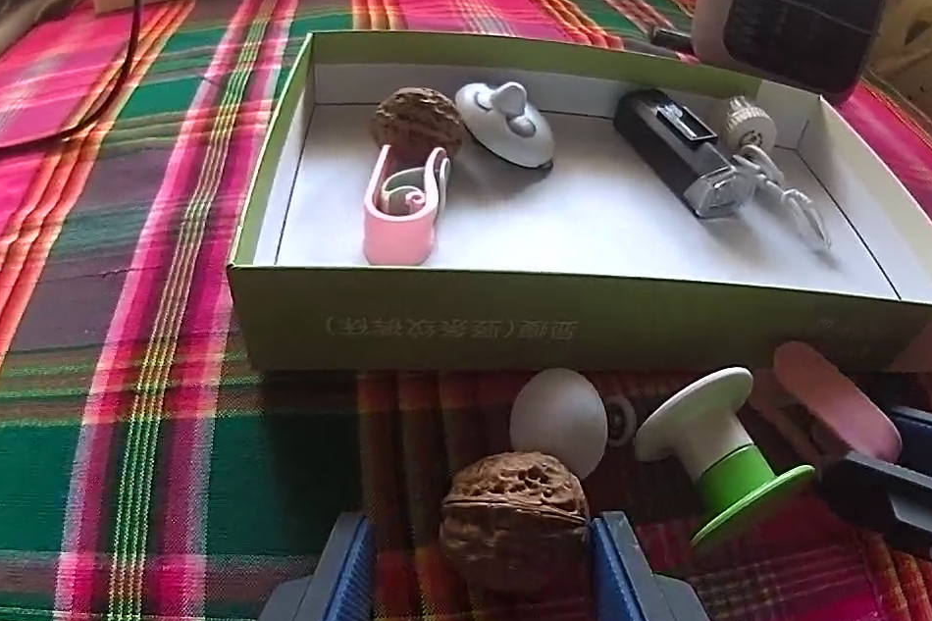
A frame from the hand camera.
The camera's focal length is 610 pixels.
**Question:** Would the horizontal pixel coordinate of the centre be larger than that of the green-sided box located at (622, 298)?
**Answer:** No

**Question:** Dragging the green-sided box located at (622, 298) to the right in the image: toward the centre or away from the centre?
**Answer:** Away from the centre

